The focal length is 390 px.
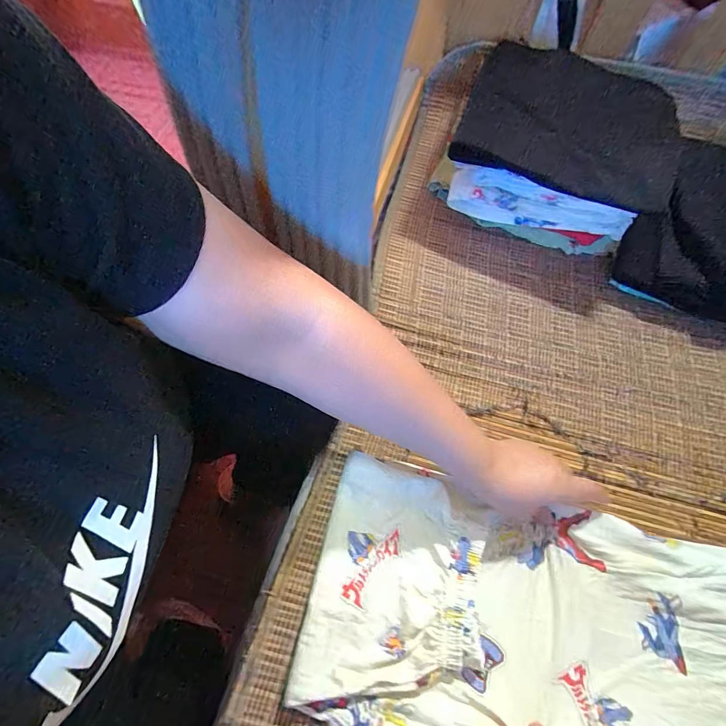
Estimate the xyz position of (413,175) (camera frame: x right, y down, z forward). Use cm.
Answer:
(7.4, -27.8, 58.0)

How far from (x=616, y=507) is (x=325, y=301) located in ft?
1.22

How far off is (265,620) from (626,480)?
1.260 ft

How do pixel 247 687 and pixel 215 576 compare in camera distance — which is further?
pixel 215 576

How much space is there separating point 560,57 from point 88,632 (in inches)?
27.66

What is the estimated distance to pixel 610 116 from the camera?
521mm

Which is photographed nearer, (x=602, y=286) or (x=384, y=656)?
(x=384, y=656)

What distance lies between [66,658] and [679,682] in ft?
1.51

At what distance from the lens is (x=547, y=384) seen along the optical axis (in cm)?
45.0

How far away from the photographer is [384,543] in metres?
0.36

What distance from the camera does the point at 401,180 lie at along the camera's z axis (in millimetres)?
581

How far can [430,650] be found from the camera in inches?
13.02

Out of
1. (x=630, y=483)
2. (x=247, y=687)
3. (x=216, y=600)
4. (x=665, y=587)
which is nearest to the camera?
(x=247, y=687)

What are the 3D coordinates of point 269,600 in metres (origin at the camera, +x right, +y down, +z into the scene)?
(-0.083, 0.210, 0.346)

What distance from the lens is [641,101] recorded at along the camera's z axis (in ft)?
1.63

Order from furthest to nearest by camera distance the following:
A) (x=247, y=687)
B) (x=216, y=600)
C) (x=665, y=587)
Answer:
(x=216, y=600) > (x=665, y=587) > (x=247, y=687)

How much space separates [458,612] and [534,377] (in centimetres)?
25.6

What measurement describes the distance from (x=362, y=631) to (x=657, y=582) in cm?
27.8

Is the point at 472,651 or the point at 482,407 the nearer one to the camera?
the point at 472,651

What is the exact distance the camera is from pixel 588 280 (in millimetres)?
503

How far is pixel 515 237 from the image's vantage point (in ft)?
1.73

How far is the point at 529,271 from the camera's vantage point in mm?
506

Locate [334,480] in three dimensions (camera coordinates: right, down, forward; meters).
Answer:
(-0.028, 0.118, 0.391)
